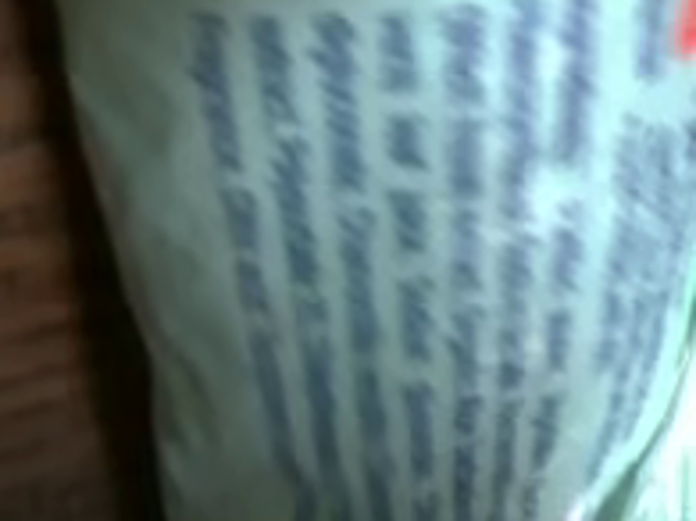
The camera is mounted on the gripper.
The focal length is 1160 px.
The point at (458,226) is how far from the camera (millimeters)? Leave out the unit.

66

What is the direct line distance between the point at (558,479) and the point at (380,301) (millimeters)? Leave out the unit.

21

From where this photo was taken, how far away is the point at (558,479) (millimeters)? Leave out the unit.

79

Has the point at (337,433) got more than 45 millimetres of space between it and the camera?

yes

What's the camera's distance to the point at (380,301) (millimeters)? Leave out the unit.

69

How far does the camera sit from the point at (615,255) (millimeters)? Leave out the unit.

70

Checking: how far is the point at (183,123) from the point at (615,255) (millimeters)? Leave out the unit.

27

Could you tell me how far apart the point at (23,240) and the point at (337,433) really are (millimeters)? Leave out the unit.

22

